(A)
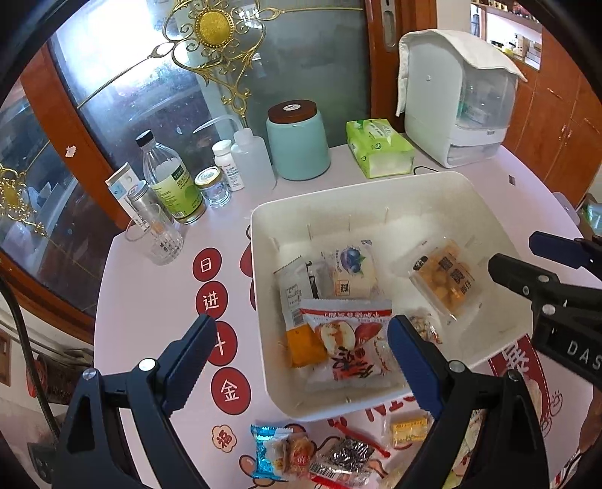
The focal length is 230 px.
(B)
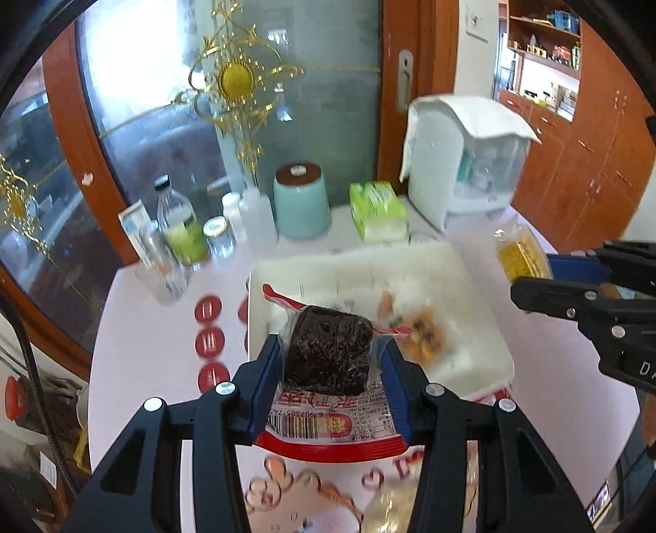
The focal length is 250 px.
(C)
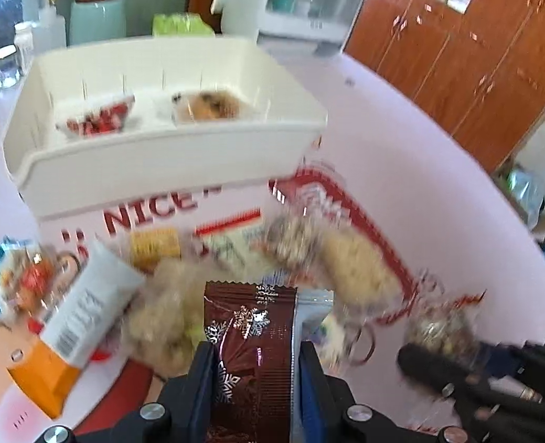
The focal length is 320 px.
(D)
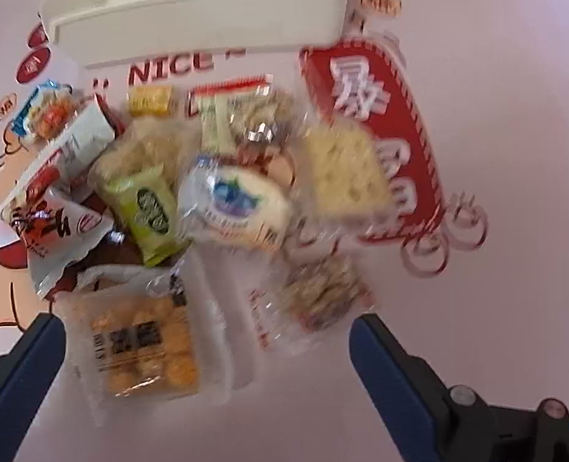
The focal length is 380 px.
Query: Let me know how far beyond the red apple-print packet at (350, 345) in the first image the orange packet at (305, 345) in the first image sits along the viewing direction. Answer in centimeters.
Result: approx. 3.8 centimetres
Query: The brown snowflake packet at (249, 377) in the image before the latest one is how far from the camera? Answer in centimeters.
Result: approx. 10.0 centimetres
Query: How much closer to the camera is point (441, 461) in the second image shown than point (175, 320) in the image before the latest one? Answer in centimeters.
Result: 15.8 centimetres
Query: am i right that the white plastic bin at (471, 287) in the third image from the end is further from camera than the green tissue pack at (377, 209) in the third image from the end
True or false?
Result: false
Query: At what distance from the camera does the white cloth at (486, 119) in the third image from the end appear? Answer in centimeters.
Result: approx. 31.6 centimetres
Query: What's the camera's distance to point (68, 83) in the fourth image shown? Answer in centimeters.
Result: approx. 34.5 centimetres
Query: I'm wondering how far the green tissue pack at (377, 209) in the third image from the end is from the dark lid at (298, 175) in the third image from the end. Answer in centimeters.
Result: approx. 16.3 centimetres
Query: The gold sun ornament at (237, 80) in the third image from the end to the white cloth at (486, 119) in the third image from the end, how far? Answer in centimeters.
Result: approx. 45.3 centimetres
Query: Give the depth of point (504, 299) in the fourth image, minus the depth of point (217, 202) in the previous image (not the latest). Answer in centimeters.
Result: -6.1 centimetres
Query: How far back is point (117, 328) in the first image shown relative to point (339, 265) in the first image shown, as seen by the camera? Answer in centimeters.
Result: approx. 4.6 centimetres
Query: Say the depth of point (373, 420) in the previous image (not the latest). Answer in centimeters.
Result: approx. 6.7 centimetres
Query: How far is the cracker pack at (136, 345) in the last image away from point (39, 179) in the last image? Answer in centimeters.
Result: approx. 15.3 centimetres
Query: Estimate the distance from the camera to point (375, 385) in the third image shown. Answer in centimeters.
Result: approx. 24.5 centimetres
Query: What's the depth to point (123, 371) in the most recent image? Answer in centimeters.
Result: approx. 21.8 centimetres
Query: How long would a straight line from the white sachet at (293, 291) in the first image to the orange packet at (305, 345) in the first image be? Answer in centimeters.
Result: approx. 6.4 centimetres
